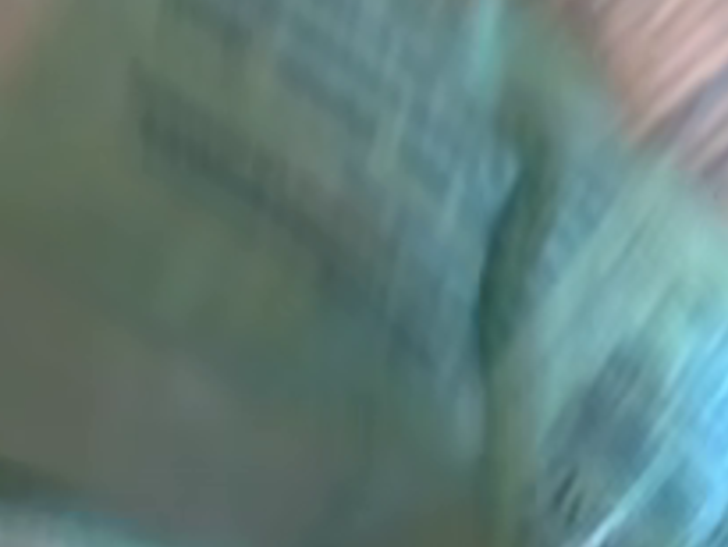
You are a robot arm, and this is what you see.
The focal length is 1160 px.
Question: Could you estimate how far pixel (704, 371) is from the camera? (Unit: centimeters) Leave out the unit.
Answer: 11.7

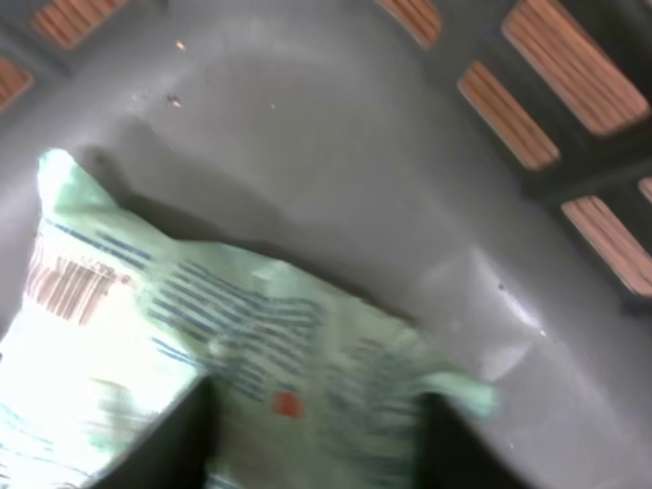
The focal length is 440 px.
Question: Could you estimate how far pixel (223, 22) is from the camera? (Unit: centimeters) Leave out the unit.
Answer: 11.8

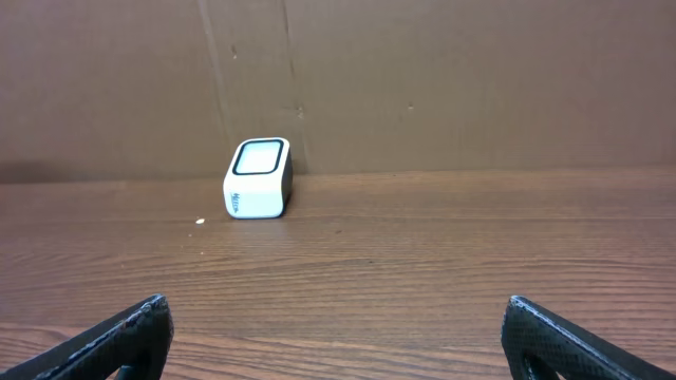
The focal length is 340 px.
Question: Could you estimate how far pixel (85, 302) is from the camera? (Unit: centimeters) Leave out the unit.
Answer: 38.4

